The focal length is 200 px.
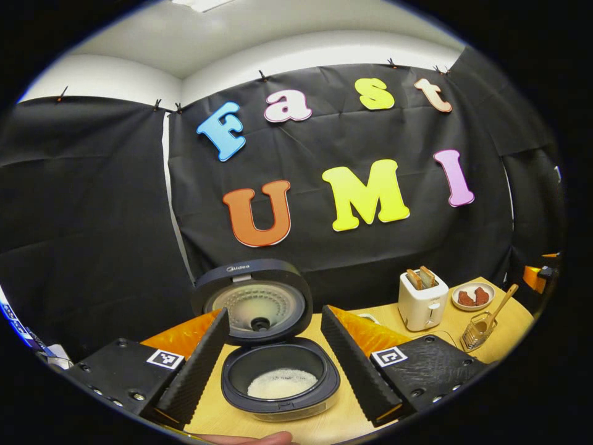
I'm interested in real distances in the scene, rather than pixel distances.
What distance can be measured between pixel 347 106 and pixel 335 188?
46.3 cm

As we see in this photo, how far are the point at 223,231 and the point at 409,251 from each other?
32.06 inches

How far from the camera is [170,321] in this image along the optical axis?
673 millimetres

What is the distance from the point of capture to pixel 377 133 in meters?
0.729

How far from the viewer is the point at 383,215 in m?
0.738

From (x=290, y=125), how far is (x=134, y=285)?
3.473 feet

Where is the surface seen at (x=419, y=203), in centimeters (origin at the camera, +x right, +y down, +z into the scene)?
(51.2, -8.8, 70.5)

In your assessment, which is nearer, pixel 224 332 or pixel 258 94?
pixel 224 332

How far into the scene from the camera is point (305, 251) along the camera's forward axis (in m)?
0.787

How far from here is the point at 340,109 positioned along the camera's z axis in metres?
0.760

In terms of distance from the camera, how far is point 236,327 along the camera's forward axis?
33.8cm

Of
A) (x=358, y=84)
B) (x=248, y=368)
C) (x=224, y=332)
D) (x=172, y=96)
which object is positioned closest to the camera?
(x=224, y=332)

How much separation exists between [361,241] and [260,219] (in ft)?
1.408

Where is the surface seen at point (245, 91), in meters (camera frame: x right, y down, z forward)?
(-0.257, -0.812, 0.820)

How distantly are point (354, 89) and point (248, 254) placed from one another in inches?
41.17

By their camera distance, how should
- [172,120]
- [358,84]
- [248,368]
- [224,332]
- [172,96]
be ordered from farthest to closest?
[172,96], [172,120], [358,84], [248,368], [224,332]

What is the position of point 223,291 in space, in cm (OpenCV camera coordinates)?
(-11.5, 12.6, 28.3)

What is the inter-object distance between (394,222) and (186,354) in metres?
0.804

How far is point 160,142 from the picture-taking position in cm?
79.3

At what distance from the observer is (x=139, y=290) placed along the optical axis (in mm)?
586

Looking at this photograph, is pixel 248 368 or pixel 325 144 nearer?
pixel 248 368

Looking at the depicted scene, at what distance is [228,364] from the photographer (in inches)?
11.13

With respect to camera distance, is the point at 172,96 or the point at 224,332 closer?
the point at 224,332
